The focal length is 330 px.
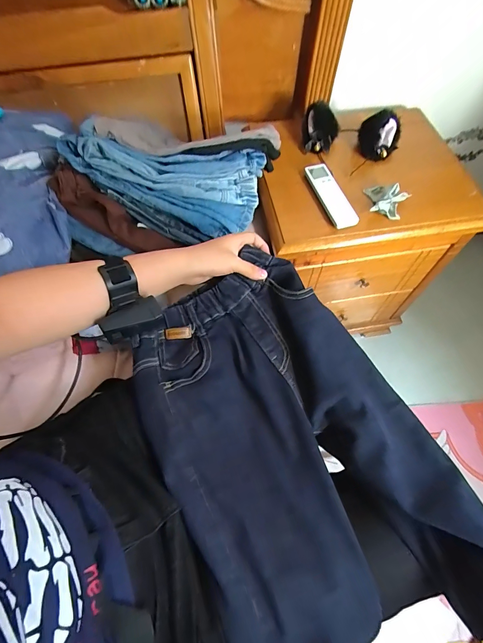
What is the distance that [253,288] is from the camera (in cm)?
48.5

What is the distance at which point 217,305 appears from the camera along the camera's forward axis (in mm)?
485

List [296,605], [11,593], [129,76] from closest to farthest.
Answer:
[11,593] < [296,605] < [129,76]

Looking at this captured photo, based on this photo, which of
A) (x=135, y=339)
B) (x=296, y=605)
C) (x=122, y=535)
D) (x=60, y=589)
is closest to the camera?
(x=60, y=589)

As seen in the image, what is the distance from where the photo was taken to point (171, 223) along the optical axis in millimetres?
588

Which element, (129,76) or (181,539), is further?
(129,76)

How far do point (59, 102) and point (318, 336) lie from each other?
689mm

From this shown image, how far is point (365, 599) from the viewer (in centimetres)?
37.4

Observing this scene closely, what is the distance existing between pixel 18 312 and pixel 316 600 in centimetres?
43.4

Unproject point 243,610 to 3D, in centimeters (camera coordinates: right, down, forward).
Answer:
(0.2, 30.1, 34.7)

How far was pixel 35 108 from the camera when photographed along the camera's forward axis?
0.664 m

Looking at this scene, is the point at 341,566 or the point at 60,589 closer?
the point at 60,589

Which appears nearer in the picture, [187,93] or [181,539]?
[181,539]

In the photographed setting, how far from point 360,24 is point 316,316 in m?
0.656

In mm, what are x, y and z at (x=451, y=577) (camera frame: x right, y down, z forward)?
(231, 282, 366)

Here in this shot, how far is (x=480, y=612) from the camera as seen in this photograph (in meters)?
0.350

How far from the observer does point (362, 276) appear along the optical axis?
2.639 feet

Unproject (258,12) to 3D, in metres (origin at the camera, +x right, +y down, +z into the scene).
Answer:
(0.034, -0.609, 0.657)

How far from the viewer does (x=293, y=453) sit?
1.412ft

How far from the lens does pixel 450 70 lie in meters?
0.823

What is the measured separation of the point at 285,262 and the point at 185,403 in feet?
0.790

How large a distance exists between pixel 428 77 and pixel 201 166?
68.2 cm

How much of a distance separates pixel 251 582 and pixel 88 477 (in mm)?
207
